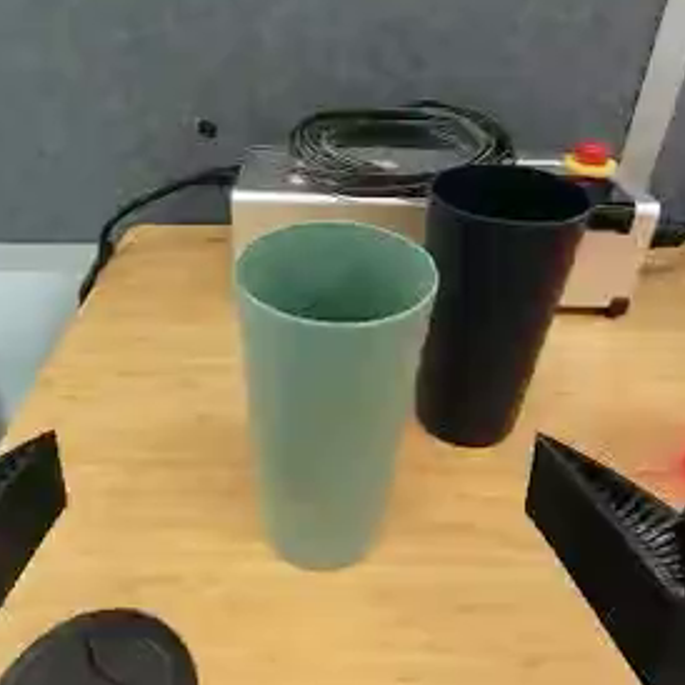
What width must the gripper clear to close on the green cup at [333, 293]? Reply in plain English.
The breadth of the green cup at [333, 293] is about 7.1 centimetres.
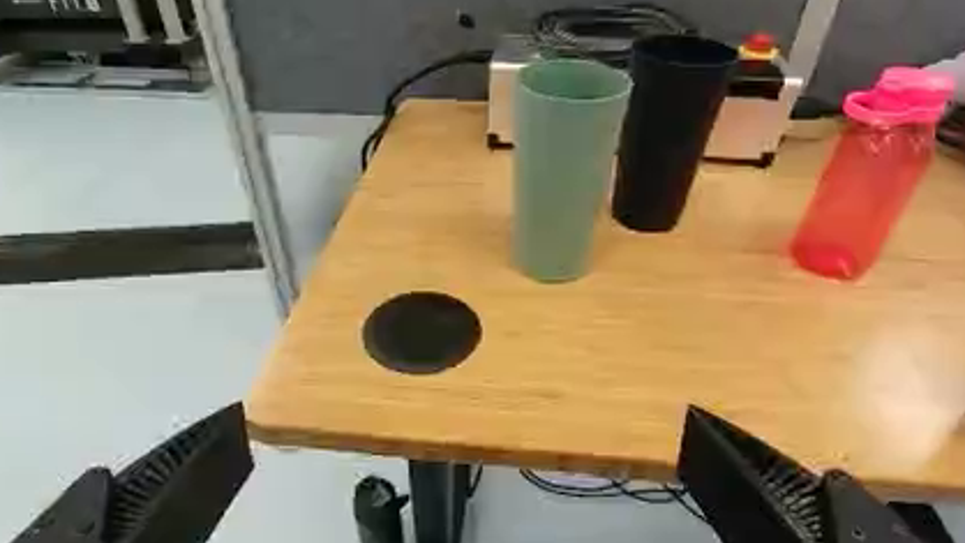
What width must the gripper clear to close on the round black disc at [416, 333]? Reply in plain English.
The breadth of the round black disc at [416, 333] is about 9.5 centimetres.
